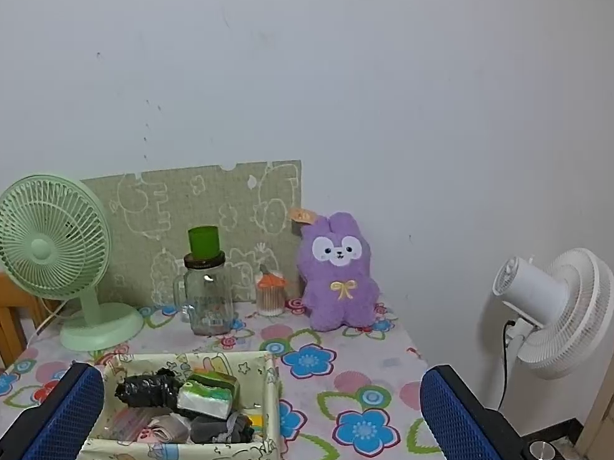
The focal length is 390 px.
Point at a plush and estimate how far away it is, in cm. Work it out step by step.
Position in the image: (334, 257)
Endpoints: (302, 277), (369, 267)
Span in the image = sqrt((369 - 302)**2 + (277 - 267)**2) = 68 px
Real span ~ 12.1 cm
Distance = focal length * real span / span in the image = 390 * 12.1 / 68 = 69.4 cm
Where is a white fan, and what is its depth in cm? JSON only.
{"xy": [563, 305], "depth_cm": 58.9}
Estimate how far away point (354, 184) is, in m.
0.730
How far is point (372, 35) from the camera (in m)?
0.634
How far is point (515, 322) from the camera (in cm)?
66.3
